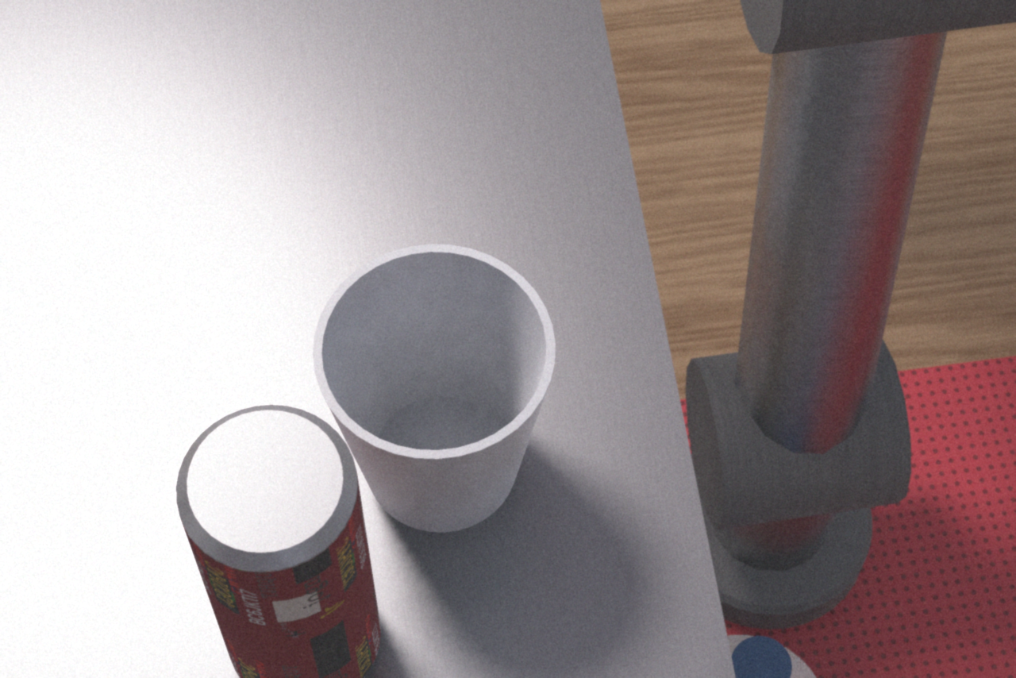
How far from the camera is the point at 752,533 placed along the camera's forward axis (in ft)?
4.11

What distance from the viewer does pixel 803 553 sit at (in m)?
1.28

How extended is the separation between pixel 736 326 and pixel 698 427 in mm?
997

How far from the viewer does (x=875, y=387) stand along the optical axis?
115.9cm

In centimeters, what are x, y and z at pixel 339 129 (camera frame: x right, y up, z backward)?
(-6.7, 8.3, -80.1)

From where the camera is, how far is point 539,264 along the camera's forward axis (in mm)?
772

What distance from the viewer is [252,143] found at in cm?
79.8

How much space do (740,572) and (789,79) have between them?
45.0cm

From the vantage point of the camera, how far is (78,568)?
0.71m

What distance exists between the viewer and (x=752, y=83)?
2348 millimetres

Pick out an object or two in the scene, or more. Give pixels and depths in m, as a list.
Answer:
- cup (436, 379): 0.732 m

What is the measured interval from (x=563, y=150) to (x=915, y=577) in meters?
0.63

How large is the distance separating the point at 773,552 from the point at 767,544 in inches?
0.53

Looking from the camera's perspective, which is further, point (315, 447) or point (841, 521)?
point (841, 521)

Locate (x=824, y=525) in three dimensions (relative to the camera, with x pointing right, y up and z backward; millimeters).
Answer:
(197, -116, -1254)

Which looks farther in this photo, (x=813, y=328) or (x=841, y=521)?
(x=841, y=521)

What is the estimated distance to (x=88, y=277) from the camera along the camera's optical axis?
2.523 ft

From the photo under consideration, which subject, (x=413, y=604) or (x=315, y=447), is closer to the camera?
(x=315, y=447)
